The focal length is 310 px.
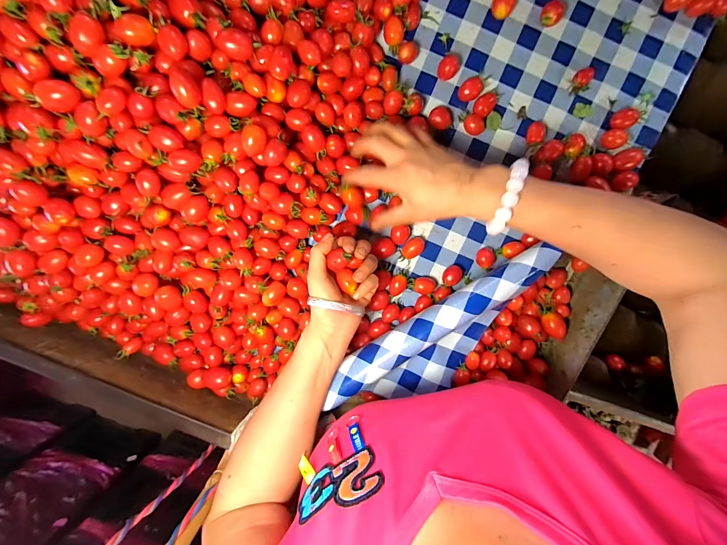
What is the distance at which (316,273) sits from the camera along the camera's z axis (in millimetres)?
353

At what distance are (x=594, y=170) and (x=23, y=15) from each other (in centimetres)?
61.6

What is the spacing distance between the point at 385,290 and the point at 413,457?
0.730ft

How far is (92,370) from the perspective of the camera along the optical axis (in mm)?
390

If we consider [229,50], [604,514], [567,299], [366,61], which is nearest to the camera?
[604,514]

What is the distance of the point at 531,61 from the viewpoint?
1.310 feet

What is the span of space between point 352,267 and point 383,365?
12.2cm

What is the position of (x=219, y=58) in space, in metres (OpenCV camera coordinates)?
(-0.153, -0.227, 0.329)

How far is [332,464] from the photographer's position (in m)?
0.27

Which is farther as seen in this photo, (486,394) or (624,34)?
(624,34)

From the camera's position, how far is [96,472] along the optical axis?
4.208ft

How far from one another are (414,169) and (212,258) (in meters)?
0.26

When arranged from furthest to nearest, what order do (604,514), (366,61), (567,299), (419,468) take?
(567,299), (366,61), (419,468), (604,514)

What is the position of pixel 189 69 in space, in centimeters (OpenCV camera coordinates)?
(-17.1, -19.9, 30.4)

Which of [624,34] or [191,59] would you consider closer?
[191,59]

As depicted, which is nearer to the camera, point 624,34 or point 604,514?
point 604,514

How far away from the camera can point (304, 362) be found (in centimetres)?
34.9

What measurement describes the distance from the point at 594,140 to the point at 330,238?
1.228 ft

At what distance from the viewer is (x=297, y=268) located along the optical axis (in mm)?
416

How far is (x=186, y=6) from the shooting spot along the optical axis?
0.30 metres

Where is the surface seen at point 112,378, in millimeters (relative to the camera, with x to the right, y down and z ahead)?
(-321, 135, 396)

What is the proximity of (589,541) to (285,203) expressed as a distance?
37.8cm

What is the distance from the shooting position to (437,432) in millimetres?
271
